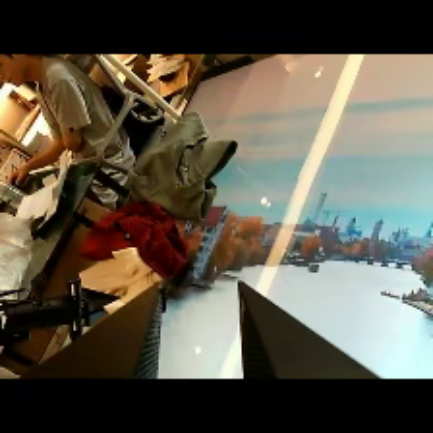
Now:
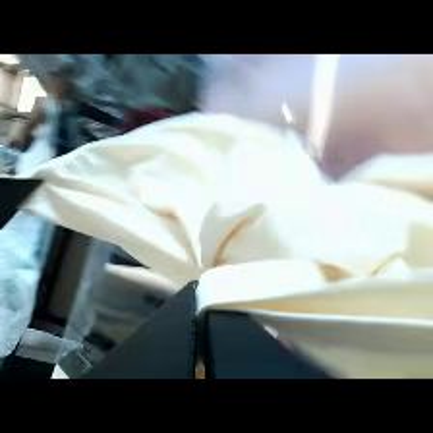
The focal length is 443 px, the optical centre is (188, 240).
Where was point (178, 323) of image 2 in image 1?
on the gripper
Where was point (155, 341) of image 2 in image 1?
on the gripper
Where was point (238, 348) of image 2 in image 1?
on the gripper
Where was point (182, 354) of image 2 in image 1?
on the gripper
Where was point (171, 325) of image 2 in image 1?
on the gripper
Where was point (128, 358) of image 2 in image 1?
on the gripper
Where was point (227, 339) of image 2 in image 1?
on the gripper
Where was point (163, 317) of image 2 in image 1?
on the gripper
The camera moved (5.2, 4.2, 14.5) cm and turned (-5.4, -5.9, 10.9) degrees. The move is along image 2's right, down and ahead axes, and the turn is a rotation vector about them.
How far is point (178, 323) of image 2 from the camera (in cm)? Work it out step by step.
In image 1: it moves with the camera, so can't triangulate
Estimated depth ~ 12.6 cm
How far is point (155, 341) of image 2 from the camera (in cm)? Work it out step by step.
In image 1: it moves with the camera, so can't triangulate
Estimated depth ~ 11.5 cm
